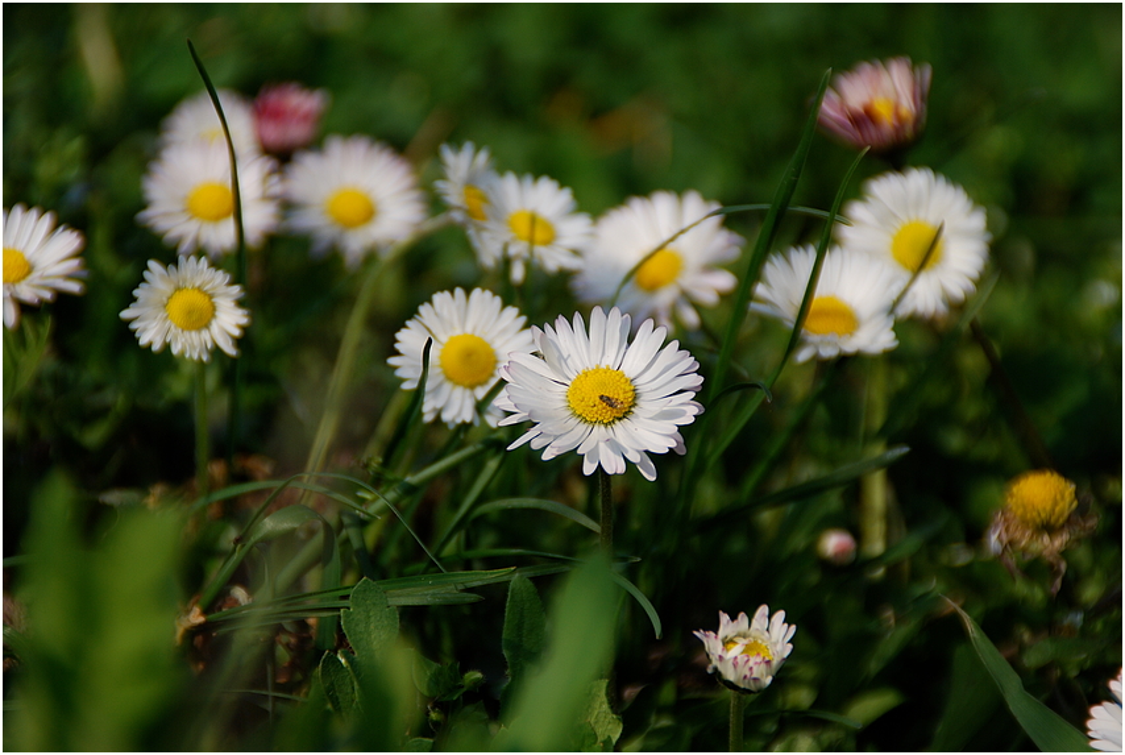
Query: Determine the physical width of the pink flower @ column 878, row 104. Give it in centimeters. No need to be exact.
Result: 2 centimeters
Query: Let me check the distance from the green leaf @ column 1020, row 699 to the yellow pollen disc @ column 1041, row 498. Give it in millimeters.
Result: 32 millimeters
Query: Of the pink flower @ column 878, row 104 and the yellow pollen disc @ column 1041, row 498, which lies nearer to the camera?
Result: the yellow pollen disc
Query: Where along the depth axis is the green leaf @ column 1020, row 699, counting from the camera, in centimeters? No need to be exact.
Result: 15 centimeters
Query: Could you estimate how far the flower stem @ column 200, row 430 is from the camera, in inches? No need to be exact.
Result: 7 inches
